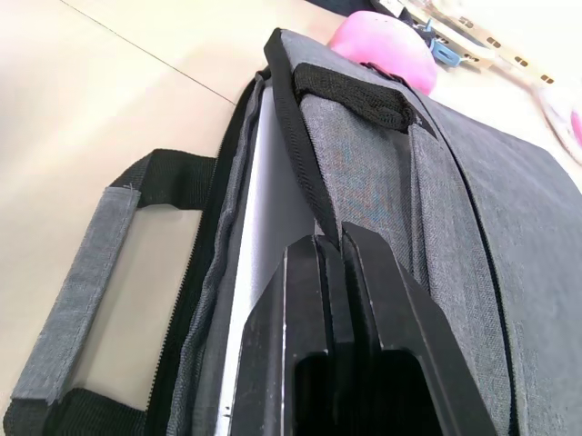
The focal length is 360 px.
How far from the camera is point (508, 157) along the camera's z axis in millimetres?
223

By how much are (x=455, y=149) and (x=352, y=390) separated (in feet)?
0.475

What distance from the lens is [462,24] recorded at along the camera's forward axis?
0.472 meters

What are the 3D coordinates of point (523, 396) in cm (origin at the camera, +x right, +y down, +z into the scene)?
(6.4, 5.0, 9.7)

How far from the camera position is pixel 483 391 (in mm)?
91

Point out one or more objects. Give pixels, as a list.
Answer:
- laptop (272, 196)

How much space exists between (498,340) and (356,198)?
0.059m

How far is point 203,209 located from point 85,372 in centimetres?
10.2

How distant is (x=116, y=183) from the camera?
203mm

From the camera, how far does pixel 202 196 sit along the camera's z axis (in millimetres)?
218

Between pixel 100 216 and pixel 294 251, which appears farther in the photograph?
pixel 100 216

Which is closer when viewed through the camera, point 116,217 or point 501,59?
point 116,217

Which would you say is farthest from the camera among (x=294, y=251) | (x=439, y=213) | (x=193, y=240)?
(x=193, y=240)

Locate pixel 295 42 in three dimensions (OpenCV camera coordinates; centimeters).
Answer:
(0.2, -9.2, 18.9)

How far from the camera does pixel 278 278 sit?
0.070m

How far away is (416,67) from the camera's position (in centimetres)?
32.6

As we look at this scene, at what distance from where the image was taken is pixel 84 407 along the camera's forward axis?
0.147 meters

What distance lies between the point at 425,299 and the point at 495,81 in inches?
21.51
